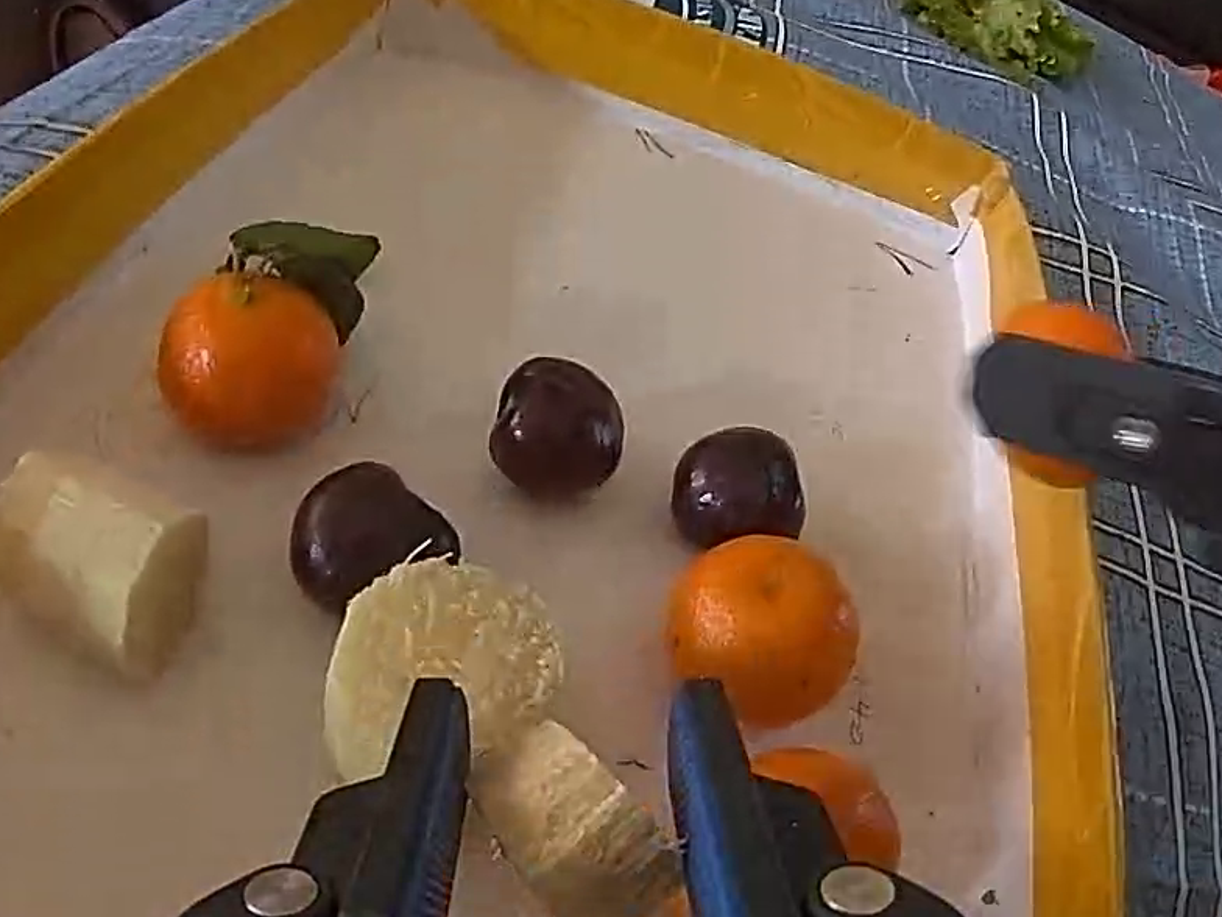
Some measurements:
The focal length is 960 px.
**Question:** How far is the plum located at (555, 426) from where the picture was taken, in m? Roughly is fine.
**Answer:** Looks like 0.19 m.

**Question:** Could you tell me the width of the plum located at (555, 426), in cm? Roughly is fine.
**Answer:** Approximately 3 cm.

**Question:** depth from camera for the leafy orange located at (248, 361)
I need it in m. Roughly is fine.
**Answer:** Looks like 0.17 m.

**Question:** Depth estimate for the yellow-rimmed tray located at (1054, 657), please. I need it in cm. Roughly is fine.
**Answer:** 17 cm, roughly.

